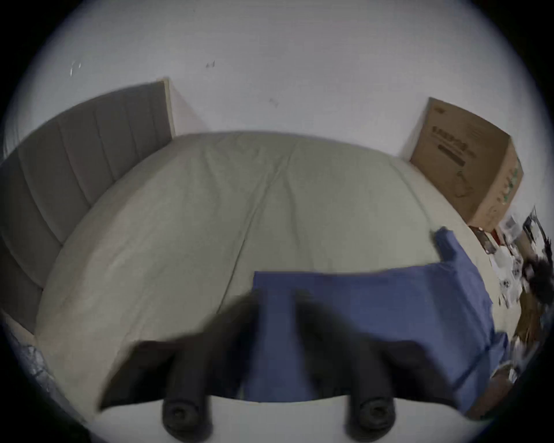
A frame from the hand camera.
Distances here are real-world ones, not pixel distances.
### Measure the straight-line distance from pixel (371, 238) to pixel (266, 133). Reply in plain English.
The distance from pixel (371, 238) to pixel (266, 133) is 27.3 in.

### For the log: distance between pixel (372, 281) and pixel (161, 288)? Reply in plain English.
The 3D distance between pixel (372, 281) and pixel (161, 288) comes to 12.4 in.

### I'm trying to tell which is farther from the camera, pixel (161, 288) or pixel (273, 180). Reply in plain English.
In this photo, of pixel (161, 288) and pixel (273, 180), the more distant one is pixel (273, 180).

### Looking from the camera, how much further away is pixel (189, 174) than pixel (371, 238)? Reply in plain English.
The camera's distance to pixel (189, 174) is greater than its distance to pixel (371, 238) by 4.7 in.

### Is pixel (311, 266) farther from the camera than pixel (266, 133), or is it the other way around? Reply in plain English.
Of the pair pixel (311, 266) and pixel (266, 133), the one farther out is pixel (266, 133).

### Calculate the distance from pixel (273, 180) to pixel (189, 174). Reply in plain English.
The vector from pixel (273, 180) to pixel (189, 174) has a length of 9.3 in.

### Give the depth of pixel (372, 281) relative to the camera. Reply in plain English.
Pixel (372, 281) is at a depth of 8.6 in.

